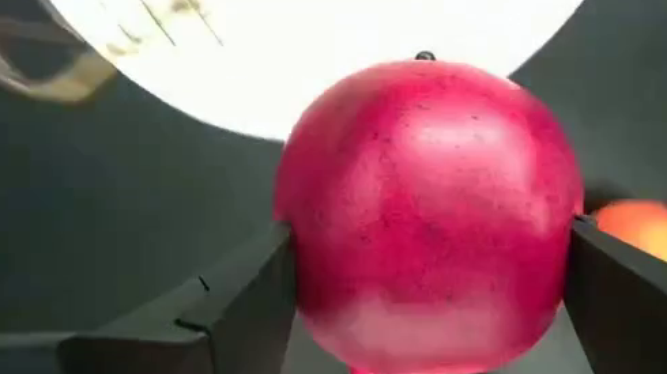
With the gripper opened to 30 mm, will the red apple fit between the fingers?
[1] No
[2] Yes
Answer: 1
